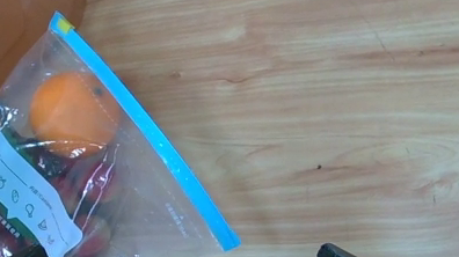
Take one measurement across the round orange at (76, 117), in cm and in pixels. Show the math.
Actual size ≈ 7.4 cm
Endpoints: (42, 83), (104, 145)
Size in the image = sqrt((104 - 42)^2 + (145 - 83)^2) = 88 px
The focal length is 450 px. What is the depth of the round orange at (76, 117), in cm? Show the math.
Depth = focal length * actual size / size in the image = 450 * 7.4 / 88 = 37.8 cm
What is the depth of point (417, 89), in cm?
34.2
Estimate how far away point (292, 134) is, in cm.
37.3
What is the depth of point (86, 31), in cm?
46.4
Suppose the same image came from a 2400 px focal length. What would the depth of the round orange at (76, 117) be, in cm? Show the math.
Depth = focal length * actual size / size in the image = 2400 * 7.4 / 88 = 201.8 cm
